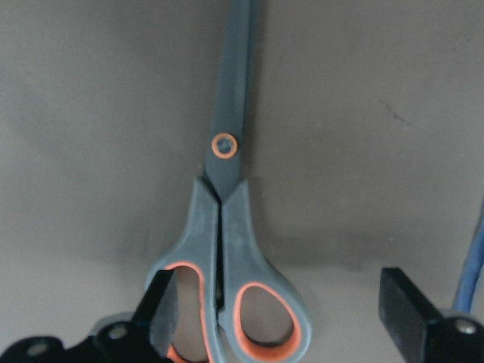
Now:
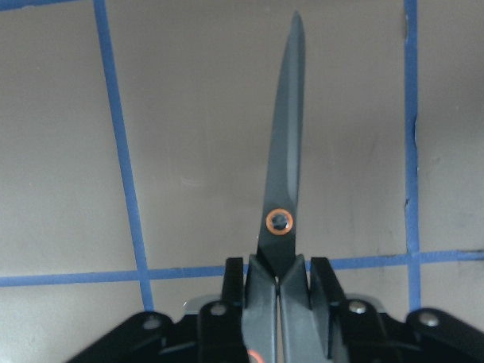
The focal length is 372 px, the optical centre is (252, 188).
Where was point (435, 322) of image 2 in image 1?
on the gripper
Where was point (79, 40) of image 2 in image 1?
out of view
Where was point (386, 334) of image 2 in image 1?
on the gripper
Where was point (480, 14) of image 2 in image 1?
out of view
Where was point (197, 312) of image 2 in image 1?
on the gripper
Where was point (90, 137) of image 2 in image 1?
out of view
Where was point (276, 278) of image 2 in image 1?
moved
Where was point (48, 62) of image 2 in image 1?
out of view
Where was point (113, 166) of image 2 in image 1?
out of view
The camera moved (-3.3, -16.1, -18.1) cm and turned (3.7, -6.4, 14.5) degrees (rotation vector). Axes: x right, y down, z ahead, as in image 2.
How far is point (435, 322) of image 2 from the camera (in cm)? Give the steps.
Same point in image 1: it moves with the camera, so can't triangulate
Depth ≈ 10.2 cm
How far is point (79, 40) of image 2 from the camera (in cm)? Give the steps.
Same point in image 1: out of view, so can't triangulate
Depth ≈ 30.4 cm
